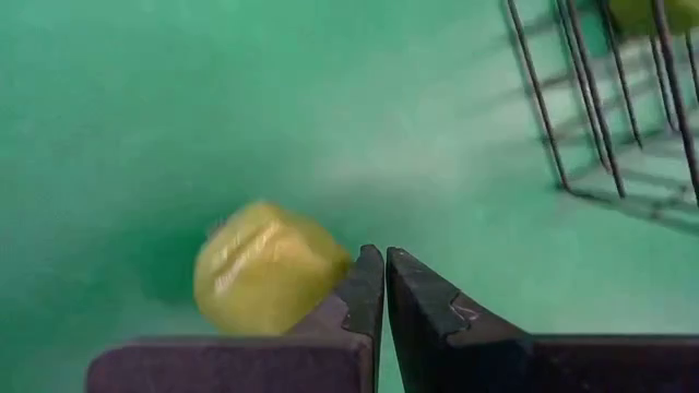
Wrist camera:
Q1. Please tell me the depth of the pale yellow-green fruit located at (x=268, y=280) as seen from the camera. [cm] Roughly is fine. Not visible? Then just say "missing".
A1. 10cm

Q2. How far away does the point at (x=129, y=76) sit from the point where this was shot (cm)? Roughly is fine.
A2. 12cm

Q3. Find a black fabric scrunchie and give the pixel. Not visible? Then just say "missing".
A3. missing

Q4. Looking at this photo, what's the depth of the point at (x=537, y=167) (cm)? Roughly is fine.
A4. 17cm

